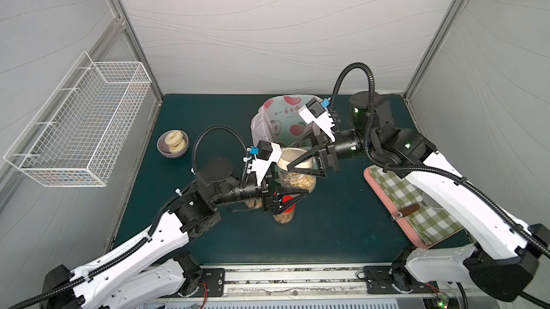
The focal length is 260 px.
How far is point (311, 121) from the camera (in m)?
0.531
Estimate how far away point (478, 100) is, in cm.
86.1
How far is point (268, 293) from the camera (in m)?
0.730
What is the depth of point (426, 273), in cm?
59.9
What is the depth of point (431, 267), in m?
0.576
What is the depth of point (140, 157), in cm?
107.7
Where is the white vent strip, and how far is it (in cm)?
(334, 308), 71.4 cm
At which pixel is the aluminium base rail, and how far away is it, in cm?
(261, 282), 76.4 cm
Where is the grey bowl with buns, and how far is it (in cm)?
(172, 143), 98.3 cm
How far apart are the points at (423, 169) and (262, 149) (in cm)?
29.1
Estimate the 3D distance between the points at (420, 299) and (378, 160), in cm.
53.1
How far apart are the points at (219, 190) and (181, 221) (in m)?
0.089
